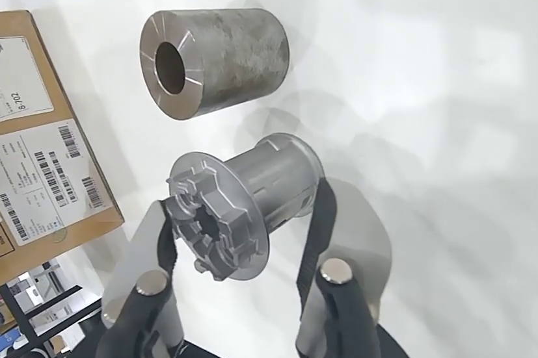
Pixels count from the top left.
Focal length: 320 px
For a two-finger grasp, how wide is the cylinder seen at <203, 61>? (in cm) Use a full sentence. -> The cylinder seen at <203, 61> has a width of 3.6 centimeters.
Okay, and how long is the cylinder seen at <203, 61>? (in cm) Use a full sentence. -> The true length of the cylinder seen at <203, 61>, not its pixel size, is 6.0 centimeters.
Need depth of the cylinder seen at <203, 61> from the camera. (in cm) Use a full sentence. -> The camera sees the cylinder seen at <203, 61> at a depth of 10.3 centimeters.
